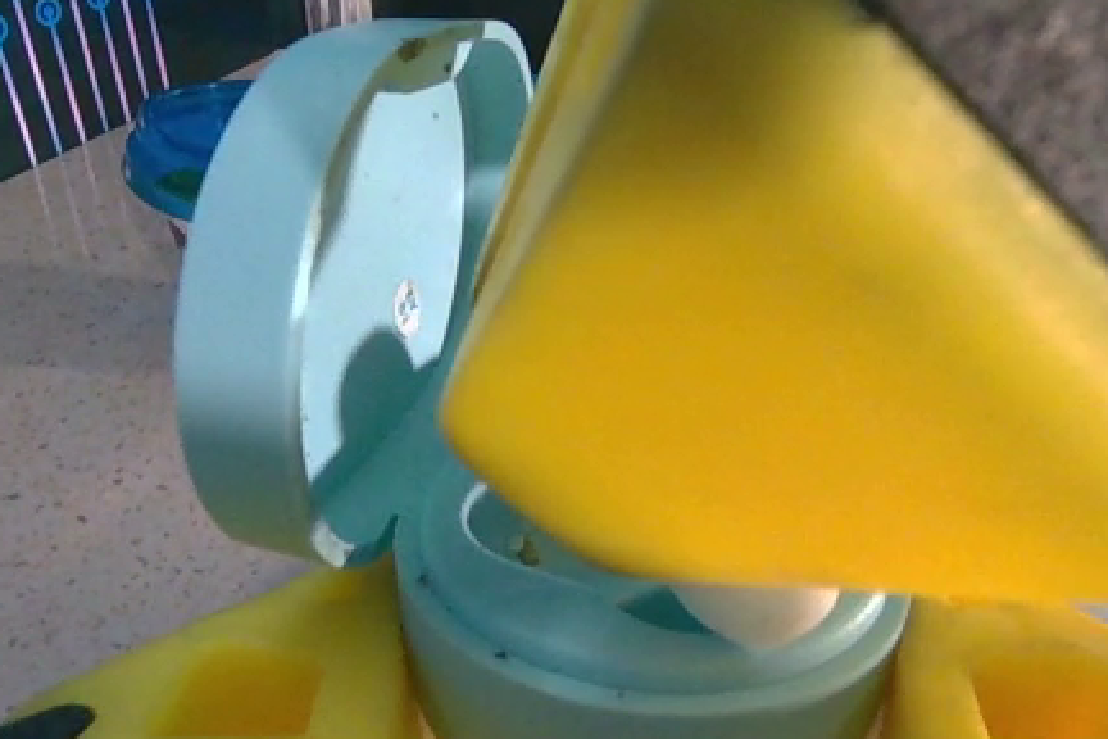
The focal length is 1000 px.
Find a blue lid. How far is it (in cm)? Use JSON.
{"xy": [391, 168], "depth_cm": 8.6}
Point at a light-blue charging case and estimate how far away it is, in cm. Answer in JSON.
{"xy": [591, 706], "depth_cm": 5.9}
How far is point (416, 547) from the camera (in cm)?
7.1
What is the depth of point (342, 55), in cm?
6.5
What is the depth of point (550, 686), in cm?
6.0
